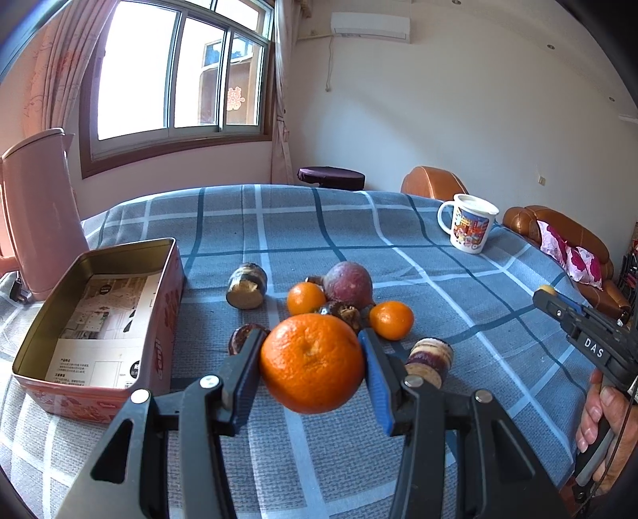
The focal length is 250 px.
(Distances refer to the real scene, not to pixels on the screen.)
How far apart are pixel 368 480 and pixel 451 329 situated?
0.181m

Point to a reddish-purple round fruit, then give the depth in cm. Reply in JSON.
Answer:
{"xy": [348, 284], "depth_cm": 21.5}

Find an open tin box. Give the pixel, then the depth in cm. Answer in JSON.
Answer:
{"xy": [168, 279], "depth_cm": 19.8}

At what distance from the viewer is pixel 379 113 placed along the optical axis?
2.001m

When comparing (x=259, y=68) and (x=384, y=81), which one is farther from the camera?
(x=384, y=81)

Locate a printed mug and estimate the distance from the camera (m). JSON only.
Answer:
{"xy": [471, 223], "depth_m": 0.379}

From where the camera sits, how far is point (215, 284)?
26.7 centimetres

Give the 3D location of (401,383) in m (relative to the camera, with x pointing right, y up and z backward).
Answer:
(0.031, -0.039, -0.075)

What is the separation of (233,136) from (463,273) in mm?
1847

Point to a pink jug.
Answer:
(38, 207)

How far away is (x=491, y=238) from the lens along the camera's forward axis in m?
0.420

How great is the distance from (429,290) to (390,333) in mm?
122

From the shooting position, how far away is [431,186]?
121.8 centimetres

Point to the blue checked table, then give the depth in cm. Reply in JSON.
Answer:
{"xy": [399, 235], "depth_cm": 43.6}

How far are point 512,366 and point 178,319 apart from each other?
0.349m

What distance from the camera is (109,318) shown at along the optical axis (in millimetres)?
190

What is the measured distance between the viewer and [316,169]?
2.111 metres

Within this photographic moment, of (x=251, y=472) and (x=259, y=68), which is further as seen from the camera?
(x=259, y=68)

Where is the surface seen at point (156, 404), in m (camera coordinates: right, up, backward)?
(-0.055, -0.046, -0.063)

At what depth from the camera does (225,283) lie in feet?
0.886

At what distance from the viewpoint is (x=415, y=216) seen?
0.458 meters

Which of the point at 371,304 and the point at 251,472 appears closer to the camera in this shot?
the point at 251,472
